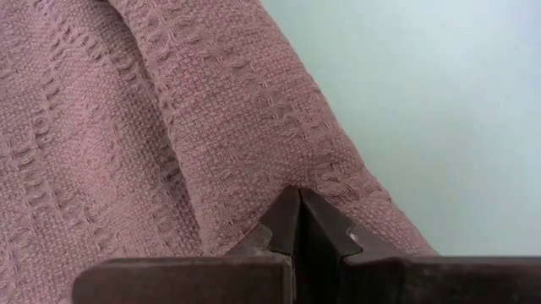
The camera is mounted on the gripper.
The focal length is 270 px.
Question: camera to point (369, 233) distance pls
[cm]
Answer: Around 6.8 cm.

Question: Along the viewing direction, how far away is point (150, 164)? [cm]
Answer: Around 11.6 cm.

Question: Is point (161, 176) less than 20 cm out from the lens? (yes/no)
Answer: Yes.

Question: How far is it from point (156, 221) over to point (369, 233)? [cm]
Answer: Around 8.5 cm.

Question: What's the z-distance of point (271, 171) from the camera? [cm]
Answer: Around 10.2 cm.

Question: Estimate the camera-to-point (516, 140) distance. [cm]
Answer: Around 10.6 cm.

